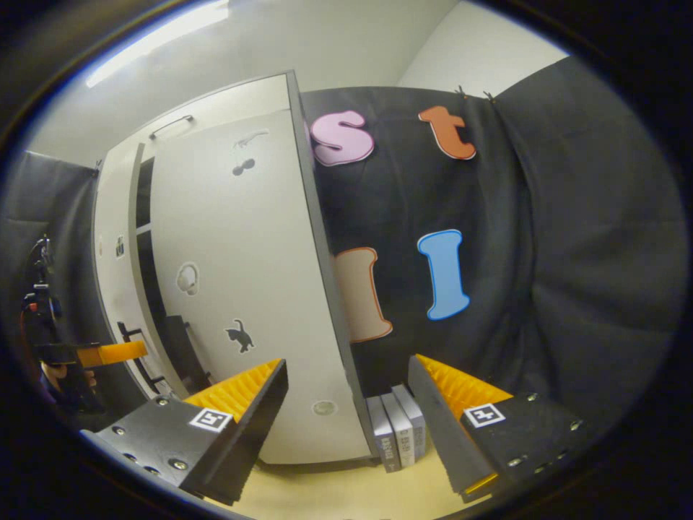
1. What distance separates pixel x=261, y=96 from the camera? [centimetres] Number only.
31.2
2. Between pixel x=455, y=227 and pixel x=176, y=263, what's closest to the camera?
pixel x=176, y=263
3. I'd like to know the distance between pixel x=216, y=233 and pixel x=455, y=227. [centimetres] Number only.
60.0
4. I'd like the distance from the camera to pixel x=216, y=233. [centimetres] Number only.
30.3
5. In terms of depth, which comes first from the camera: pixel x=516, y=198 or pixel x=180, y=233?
pixel x=180, y=233
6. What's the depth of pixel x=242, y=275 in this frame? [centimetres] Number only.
30.6
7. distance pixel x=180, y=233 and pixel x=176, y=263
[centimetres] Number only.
5.5
